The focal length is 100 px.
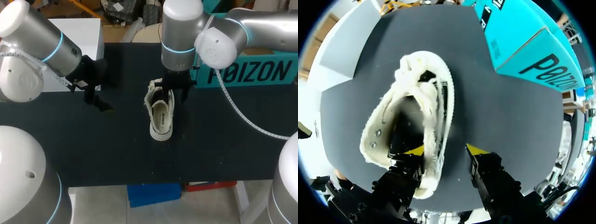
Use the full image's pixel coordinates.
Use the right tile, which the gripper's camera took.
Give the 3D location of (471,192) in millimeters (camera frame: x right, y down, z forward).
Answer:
(56, 193, 170)

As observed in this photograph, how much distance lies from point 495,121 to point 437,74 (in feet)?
0.456

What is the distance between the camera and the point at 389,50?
7.08 inches

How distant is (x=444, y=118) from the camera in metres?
0.130

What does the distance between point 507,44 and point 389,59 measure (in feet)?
0.805

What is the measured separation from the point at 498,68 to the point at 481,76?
0.040 meters

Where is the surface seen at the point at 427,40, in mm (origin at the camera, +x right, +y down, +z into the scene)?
(-46, -161, 182)

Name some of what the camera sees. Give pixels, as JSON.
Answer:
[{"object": "teal shoebox", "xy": [521, 42]}, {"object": "shoe", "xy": [414, 112]}]

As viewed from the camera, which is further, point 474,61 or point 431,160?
point 474,61

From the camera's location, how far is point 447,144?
173 millimetres

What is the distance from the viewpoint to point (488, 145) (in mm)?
175

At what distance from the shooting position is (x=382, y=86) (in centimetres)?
17.5

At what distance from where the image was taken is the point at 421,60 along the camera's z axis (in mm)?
107

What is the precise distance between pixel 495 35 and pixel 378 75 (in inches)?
10.70

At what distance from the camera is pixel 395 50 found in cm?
18.0

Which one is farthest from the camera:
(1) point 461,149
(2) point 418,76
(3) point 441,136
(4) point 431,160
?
(1) point 461,149

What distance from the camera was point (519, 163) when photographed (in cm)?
17.6

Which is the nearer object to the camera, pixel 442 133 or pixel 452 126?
pixel 442 133
